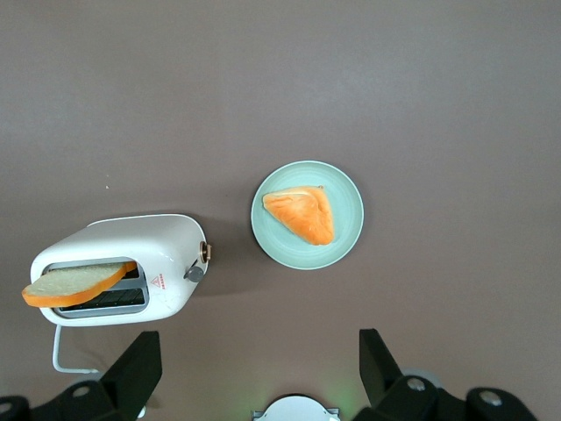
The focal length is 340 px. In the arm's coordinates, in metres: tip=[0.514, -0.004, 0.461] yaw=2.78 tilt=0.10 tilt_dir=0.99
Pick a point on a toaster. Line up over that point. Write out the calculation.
Toaster: pixel (168, 247)
Spot straight below the gripper: (285, 183)
Gap right in the picture ≈ -0.166 m
Gap up in the picture ≈ -0.069 m
Picture right, in the arm's axes = (cos(yaw), sin(yaw)) = (cos(2.78), sin(2.78)) = (-0.935, 0.354)
Picture up, in the arm's axes = (-sin(yaw), cos(yaw)) = (-0.354, -0.935)
Move = gap right * picture right + gap up * picture up = -0.166 * (-0.935, 0.354) + (-0.069) * (-0.354, -0.935) = (0.180, 0.006) m
Target = tip + move = (0.514, -0.004) + (0.180, 0.006) = (0.694, 0.002) m
Length of the move = sqrt(0.180^2 + 0.006^2) = 0.180 m
Already lined up (within 0.02 m)? 0.180 >= 0.02, so no
